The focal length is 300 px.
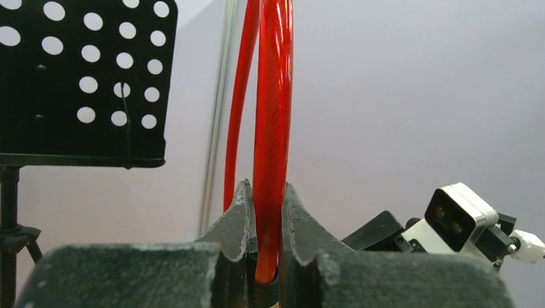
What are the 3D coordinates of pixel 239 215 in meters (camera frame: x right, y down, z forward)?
(-0.011, 0.021, 0.101)

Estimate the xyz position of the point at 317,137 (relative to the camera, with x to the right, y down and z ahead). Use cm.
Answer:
(13.5, -5.0, 89.0)

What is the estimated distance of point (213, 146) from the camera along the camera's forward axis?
1.073 metres

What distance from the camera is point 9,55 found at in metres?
0.361

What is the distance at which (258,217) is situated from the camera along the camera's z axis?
0.362 ft

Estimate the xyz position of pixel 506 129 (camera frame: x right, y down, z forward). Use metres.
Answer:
(0.534, -0.057, 0.666)

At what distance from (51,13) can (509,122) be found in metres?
0.874

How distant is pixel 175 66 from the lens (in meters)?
0.869

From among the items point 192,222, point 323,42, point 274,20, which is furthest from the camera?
point 192,222

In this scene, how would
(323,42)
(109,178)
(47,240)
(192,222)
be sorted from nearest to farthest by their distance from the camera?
(47,240)
(109,178)
(323,42)
(192,222)

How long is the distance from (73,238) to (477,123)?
1.005 m

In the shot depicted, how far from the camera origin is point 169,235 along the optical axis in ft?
3.263

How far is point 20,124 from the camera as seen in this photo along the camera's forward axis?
14.88 inches

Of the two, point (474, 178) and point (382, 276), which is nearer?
point (382, 276)

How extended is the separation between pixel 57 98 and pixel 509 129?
868mm

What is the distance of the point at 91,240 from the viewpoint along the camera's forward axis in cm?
75.3

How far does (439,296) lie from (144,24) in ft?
1.634

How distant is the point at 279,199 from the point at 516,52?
79.7cm

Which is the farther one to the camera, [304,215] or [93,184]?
[93,184]

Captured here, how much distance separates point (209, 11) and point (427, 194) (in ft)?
2.739

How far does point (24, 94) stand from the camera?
1.231 feet

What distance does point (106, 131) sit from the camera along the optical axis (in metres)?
0.434

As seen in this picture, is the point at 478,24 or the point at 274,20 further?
the point at 478,24
